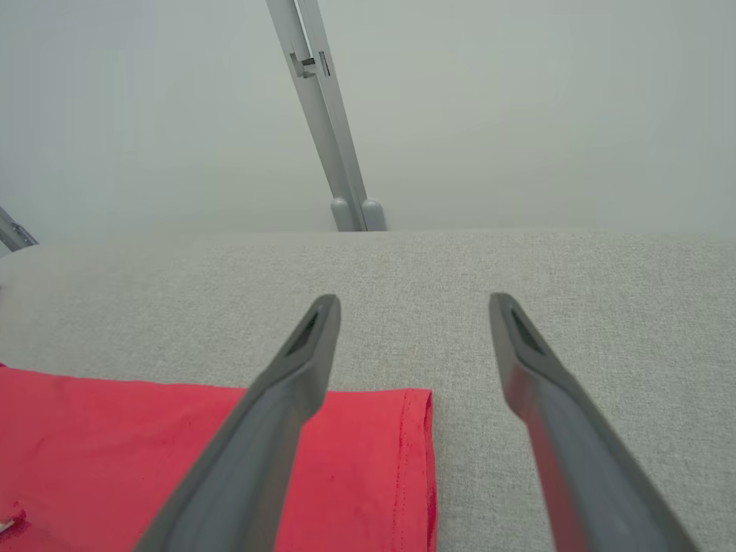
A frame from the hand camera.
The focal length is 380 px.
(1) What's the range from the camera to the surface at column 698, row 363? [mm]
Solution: 247 mm
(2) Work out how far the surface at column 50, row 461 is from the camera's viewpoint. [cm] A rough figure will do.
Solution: 28 cm
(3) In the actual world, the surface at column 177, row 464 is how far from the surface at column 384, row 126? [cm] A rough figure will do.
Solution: 56 cm
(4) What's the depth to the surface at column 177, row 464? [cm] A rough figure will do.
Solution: 26 cm
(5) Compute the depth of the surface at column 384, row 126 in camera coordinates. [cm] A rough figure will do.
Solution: 64 cm
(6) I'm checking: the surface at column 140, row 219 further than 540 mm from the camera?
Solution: yes
